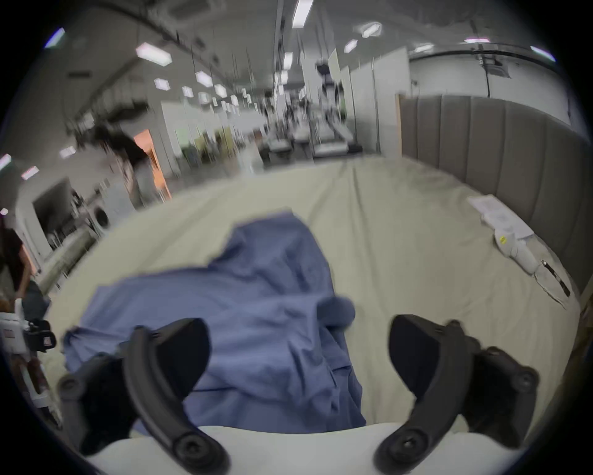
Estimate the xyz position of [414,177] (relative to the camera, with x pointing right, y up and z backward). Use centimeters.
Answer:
(40.0, 20.4, -48.5)

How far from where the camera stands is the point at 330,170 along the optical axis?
65.3cm

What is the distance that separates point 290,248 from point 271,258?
3.5 centimetres

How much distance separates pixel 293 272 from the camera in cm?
25.2

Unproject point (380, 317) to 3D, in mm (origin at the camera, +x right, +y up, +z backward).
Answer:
(99, -93, -178)

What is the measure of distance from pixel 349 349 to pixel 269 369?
0.085 metres

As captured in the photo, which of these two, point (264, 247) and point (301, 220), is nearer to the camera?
point (264, 247)

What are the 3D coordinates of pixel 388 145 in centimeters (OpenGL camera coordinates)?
(161.5, 162.0, -253.5)

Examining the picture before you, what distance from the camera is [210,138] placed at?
5.916 metres

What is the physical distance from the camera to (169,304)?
242 mm

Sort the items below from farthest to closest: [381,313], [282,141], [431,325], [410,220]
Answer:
[282,141]
[410,220]
[381,313]
[431,325]

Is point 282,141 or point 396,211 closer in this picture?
point 396,211

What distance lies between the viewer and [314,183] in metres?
0.563

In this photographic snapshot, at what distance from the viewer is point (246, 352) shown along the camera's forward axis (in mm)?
163

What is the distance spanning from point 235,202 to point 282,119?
12.292 feet

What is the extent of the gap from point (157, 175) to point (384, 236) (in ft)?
27.165

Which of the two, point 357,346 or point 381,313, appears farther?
point 381,313

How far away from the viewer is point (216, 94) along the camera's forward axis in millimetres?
5072

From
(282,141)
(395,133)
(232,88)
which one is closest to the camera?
(395,133)

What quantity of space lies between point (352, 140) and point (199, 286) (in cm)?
254.6

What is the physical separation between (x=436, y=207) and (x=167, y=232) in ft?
2.606

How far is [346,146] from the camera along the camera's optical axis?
209.8 cm

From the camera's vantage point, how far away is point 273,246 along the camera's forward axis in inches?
12.09
